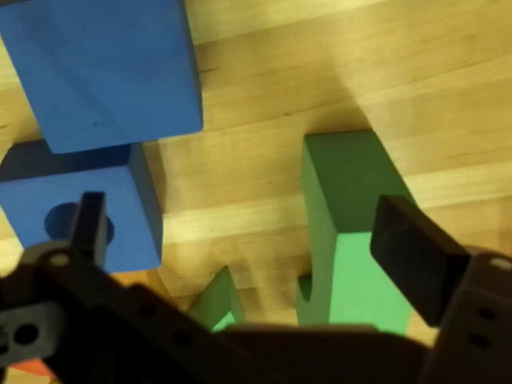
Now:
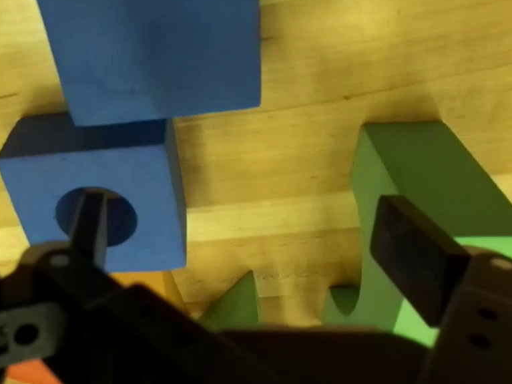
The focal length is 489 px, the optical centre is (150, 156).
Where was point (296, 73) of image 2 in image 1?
[241, 96]
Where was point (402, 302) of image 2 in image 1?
[329, 288]
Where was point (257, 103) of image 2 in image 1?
[200, 126]
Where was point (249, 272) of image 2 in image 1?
[225, 268]
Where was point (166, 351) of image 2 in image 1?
on the gripper
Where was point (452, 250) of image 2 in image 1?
on the gripper
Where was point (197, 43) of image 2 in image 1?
[143, 83]
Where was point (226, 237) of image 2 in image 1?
[200, 238]
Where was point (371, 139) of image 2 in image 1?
[309, 149]
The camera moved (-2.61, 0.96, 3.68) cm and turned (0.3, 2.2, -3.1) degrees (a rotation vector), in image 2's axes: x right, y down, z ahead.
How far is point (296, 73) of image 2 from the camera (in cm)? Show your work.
Same point in image 1: (241, 96)
Lens distortion: small
Corrected for the turn = (241, 96) rotated by (-0.3, -2.2, 3.1) degrees = (225, 103)
Parallax in x = 225 − 296 = -71 px
Pixels from centre = 225 − 150 = 75 px
Depth = (focal length × move right − pixels from centre × move ahead) / parallax = (489 × (-2.61) − 75 × 3.68) / (-71) = (-1276.29 − 276) / (-71) = -1552.29 / (-71) = 21.9 cm
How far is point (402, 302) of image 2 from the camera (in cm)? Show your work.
Same point in image 1: (329, 288)
Lens distortion: small
Corrected for the turn = (329, 288) rotated by (-0.3, -2.2, 3.1) degrees = (301, 298)
Parallax in x = 301 − 402 = -101 px
Pixels from centre = 301 − 150 = 151 px
Depth = (focal length × move right − pixels from centre × move ahead) / parallax = (489 × (-2.61) − 151 × 3.68) / (-101) = (-1276.29 − 555.68) / (-101) = -1831.97 / (-101) = 18.1 cm
